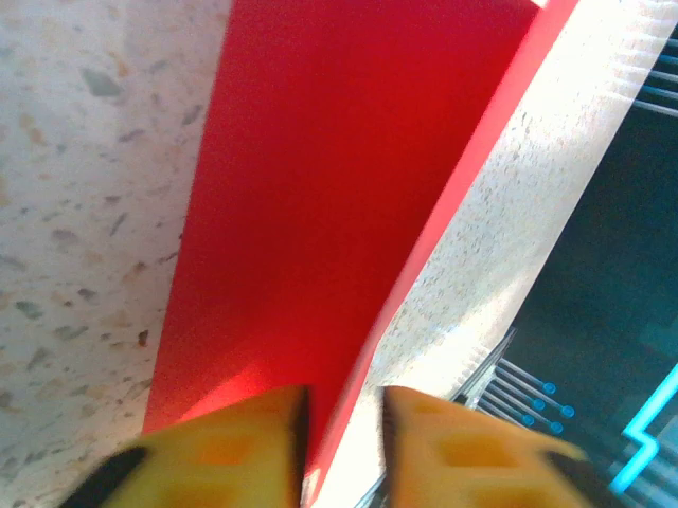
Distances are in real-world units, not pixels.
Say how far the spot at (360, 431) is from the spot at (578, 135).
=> 25.9 centimetres.
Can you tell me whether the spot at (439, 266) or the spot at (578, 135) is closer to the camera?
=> The spot at (439, 266).
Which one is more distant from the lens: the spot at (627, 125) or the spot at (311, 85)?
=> The spot at (627, 125).
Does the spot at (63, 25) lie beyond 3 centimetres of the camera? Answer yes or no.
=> Yes.
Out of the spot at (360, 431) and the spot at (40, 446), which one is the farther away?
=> The spot at (360, 431).
